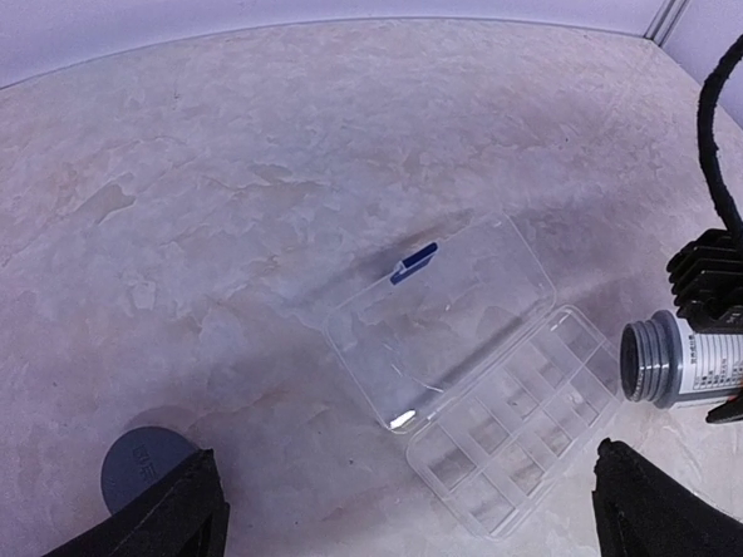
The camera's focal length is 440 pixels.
1. How far am I from the container located at column 500, row 381, measured at the fingertips? Round it. Tell me briefly.
The distance separating the container located at column 500, row 381 from the fingertips is 6 in.
